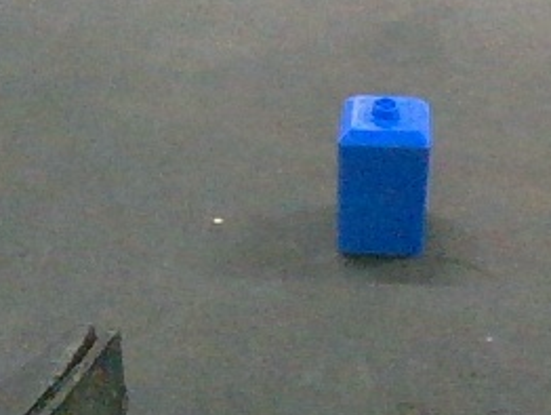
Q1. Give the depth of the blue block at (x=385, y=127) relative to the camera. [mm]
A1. around 422 mm

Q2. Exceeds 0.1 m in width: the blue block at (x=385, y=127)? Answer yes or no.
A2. no

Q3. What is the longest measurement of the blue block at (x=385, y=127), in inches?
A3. around 3.3 in

